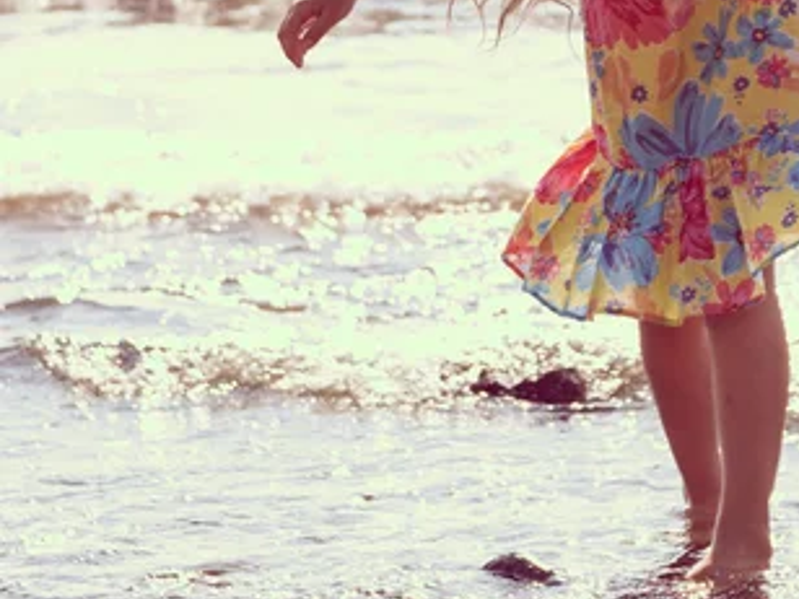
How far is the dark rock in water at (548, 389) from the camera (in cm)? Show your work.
Endpoints: (511, 389), (587, 389)
Physical size ≈ 13.7 cm
Size in pixels = 587 - 511 = 76 px
Focal length ≈ 4310 px
Depth = focal length × physical size / size in pixels = 4310 × 13.7 / 76 = 776.9 cm
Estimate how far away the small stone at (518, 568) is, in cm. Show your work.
Endpoints: (483, 564), (555, 579)
Physical size ≈ 10.1 cm
Size in pixels = √((555 - 483)² + (579 - 564)²) = 74 px
Depth = focal length × physical size / size in pixels = 4310 × 10.1 / 74 = 588.3 cm
